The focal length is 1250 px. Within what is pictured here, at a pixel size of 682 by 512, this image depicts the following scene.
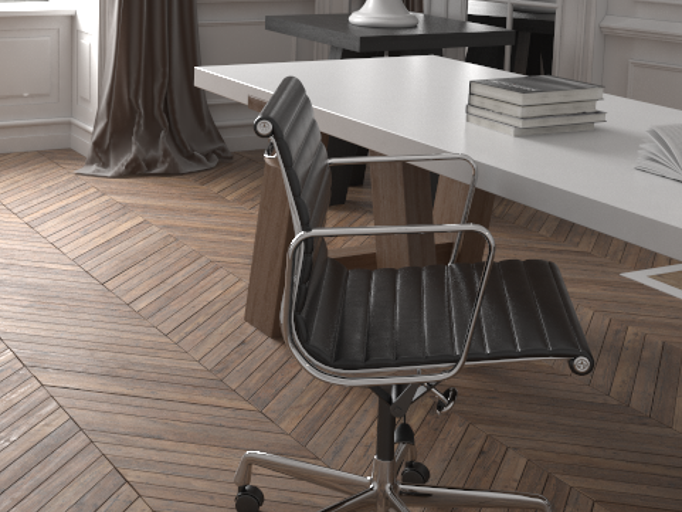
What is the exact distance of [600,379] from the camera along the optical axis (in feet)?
11.7

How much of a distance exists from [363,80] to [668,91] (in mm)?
1837

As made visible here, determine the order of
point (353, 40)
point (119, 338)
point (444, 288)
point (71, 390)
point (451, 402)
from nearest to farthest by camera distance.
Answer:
point (451, 402)
point (444, 288)
point (71, 390)
point (119, 338)
point (353, 40)

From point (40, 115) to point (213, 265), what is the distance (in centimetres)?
202

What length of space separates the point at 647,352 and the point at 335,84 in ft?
3.91

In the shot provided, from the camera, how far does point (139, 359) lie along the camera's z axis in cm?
352

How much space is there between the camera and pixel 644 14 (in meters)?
5.02

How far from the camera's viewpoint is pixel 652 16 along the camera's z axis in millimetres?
4995

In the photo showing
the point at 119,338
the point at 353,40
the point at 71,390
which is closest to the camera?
the point at 71,390

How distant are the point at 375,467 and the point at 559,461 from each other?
27.6 inches

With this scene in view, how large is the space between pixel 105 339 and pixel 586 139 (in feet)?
5.01

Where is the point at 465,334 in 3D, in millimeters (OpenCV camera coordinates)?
(217, 133, 2267)

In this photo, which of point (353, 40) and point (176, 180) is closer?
point (353, 40)

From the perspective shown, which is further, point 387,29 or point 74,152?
point 74,152

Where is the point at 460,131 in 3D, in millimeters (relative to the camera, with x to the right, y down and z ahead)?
(279, -293, 2956)

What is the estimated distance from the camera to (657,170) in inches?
102

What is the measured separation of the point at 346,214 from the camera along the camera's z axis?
16.7ft

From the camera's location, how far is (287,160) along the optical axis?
2123 millimetres

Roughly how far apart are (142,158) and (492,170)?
3232 millimetres

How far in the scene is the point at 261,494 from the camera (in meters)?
2.74

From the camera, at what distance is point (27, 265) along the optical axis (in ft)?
14.0

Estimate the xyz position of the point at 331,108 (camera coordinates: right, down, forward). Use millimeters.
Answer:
(-24, -374, 3181)

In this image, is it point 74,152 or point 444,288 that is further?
point 74,152
